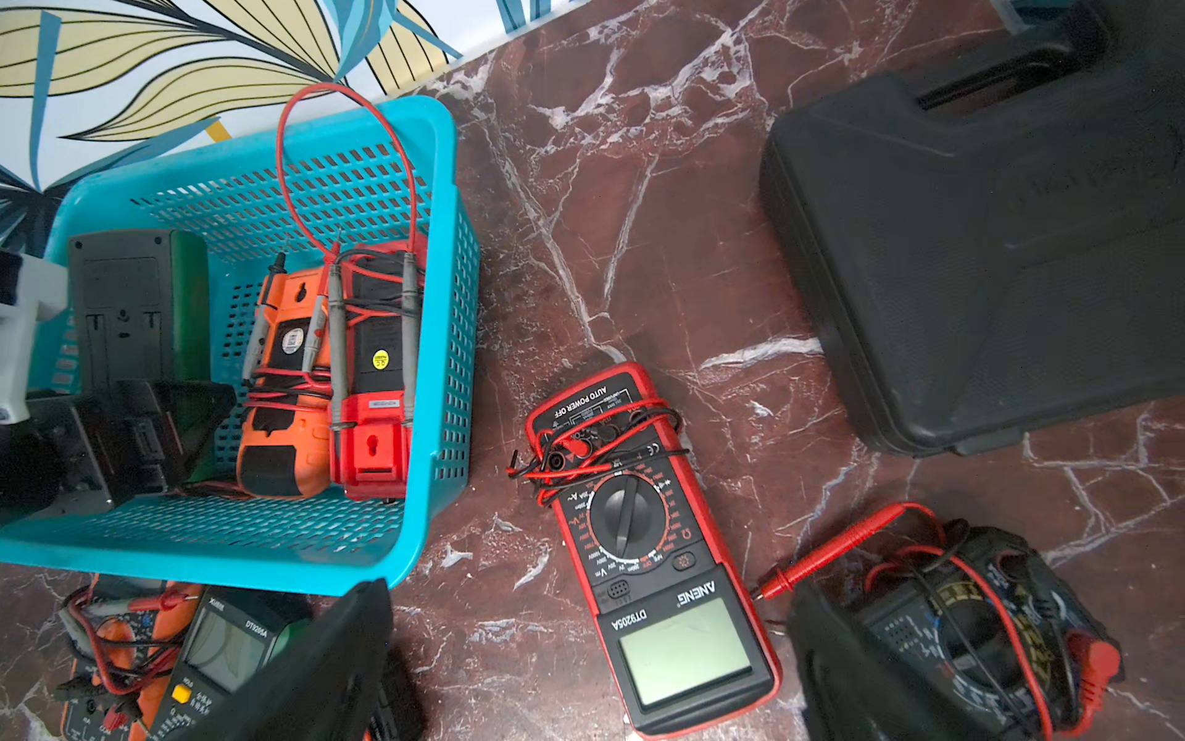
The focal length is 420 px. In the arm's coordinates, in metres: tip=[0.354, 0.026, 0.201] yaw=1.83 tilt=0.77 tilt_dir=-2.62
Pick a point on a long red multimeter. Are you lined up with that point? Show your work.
Long red multimeter: at (648, 565)
Going straight down, the gripper lands at: (649, 534)
Error right in the image ≈ -0.002 m
Error up in the image ≈ -0.015 m
Image right, in the arm's axes = (cos(yaw), sin(yaw)) = (cos(1.83), sin(1.83)) = (-0.256, 0.967)
Image up, in the arm's axes = (-sin(yaw), cos(yaw)) = (-0.967, -0.256)
Move = error right · image right + error up · image up = -0.002 · (-0.256, 0.967) + (-0.015) · (-0.967, -0.256) = (0.015, 0.002) m
Target = tip + move = (0.354, 0.026) + (0.015, 0.002) = (0.369, 0.028) m
Distance to move = √(0.015² + 0.002²) = 0.015 m
Lined up (within 0.02 m)? 0.015 < 0.02, so yes
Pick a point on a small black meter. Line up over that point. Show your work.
Small black meter: at (976, 627)
Going straight down, the gripper lands at: (649, 534)
Error right in the image ≈ 0.148 m
Error up in the image ≈ -0.033 m
Image right, in the arm's axes = (cos(yaw), sin(yaw)) = (cos(1.83), sin(1.83)) = (-0.256, 0.967)
Image up, in the arm's axes = (-sin(yaw), cos(yaw)) = (-0.967, -0.256)
Move = error right · image right + error up · image up = 0.148 · (-0.256, 0.967) + (-0.033) · (-0.967, -0.256) = (-0.006, 0.152) m
Target = tip + move = (0.354, 0.026) + (-0.006, 0.152) = (0.348, 0.178) m
Distance to move = √((-0.006)² + 0.152²) = 0.152 m
Already lined up (within 0.02 m)? 0.152 ≥ 0.02, so no
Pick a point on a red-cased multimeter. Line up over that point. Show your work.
Red-cased multimeter: at (375, 360)
Going straight down, the gripper lands at: (649, 534)
Error right in the image ≈ -0.181 m
Error up in the image ≈ 0.103 m
Image right, in the arm's axes = (cos(yaw), sin(yaw)) = (cos(1.83), sin(1.83)) = (-0.256, 0.967)
Image up, in the arm's axes = (-sin(yaw), cos(yaw)) = (-0.967, -0.256)
Move = error right · image right + error up · image up = -0.181 · (-0.256, 0.967) + 0.103 · (-0.967, -0.256) = (-0.053, -0.201) m
Target = tip + move = (0.354, 0.026) + (-0.053, -0.201) = (0.301, -0.175) m
Distance to move = √((-0.053)² + (-0.201)²) = 0.208 m
Already lined up (within 0.02 m)? 0.208 ≥ 0.02, so no
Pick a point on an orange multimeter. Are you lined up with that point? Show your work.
Orange multimeter: at (281, 386)
Going straight down, the gripper lands at: (649, 534)
Error right in the image ≈ -0.264 m
Error up in the image ≈ 0.091 m
Image right, in the arm's axes = (cos(yaw), sin(yaw)) = (cos(1.83), sin(1.83)) = (-0.256, 0.967)
Image up, in the arm's axes = (-sin(yaw), cos(yaw)) = (-0.967, -0.256)
Move = error right · image right + error up · image up = -0.264 · (-0.256, 0.967) + 0.091 · (-0.967, -0.256) = (-0.020, -0.279) m
Target = tip + move = (0.354, 0.026) + (-0.020, -0.279) = (0.334, -0.253) m
Distance to move = √((-0.020)² + (-0.279)²) = 0.280 m
Lined up (within 0.02 m)? 0.280 ≥ 0.02, so no
